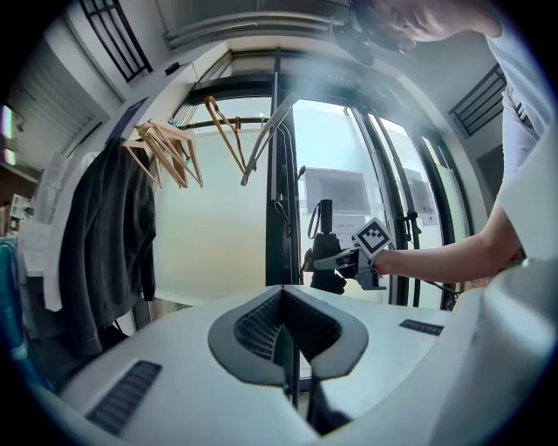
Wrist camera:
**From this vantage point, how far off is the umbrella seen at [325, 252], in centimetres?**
31.6 cm

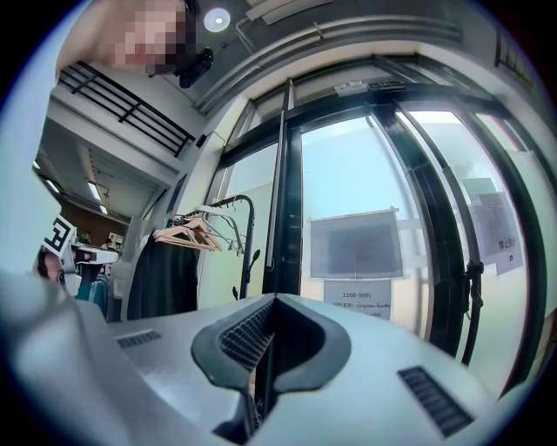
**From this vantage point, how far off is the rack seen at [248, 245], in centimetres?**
45.5 cm

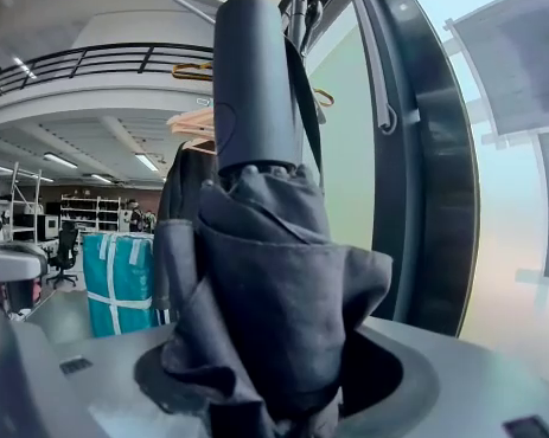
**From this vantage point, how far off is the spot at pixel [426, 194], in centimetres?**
26.7 cm

